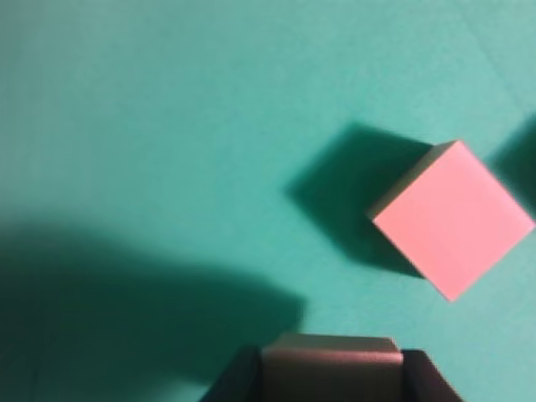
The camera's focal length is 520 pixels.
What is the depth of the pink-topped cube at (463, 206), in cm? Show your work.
Real span ≈ 3.0 cm
Opposite edges: (408, 258), (494, 178)
Span in pixels = sqrt((494 - 408)^2 + (258 - 178)^2) = 117 px
Distance = focal length * real span / span in pixels = 520 * 3.0 / 117 = 13.3 cm
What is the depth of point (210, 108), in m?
0.160
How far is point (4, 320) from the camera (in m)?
0.165
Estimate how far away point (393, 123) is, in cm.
16.1
